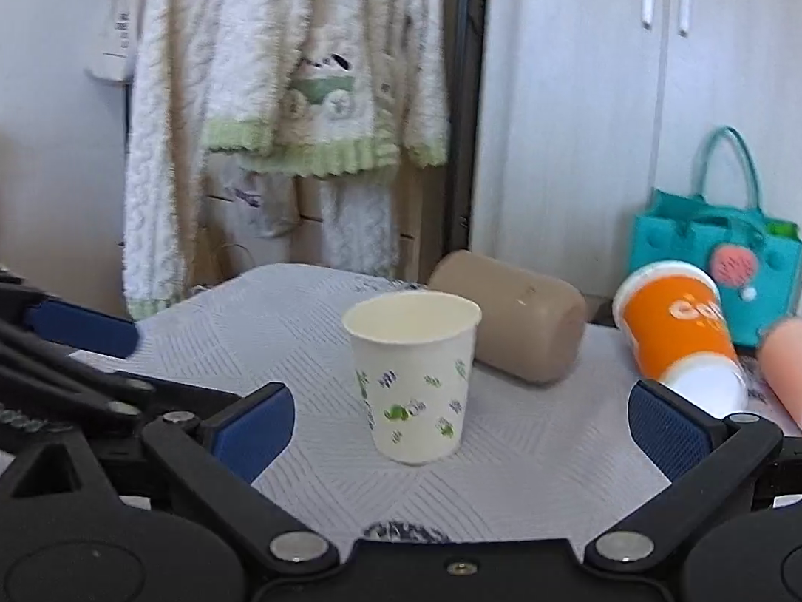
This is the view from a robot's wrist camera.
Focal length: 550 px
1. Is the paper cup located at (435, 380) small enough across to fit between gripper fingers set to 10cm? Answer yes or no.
yes
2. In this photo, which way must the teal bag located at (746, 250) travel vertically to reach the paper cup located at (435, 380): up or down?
down
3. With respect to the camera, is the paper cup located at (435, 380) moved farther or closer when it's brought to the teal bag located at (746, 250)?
farther
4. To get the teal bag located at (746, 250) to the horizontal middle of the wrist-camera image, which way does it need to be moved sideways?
left
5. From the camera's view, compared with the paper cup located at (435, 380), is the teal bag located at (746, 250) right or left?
right
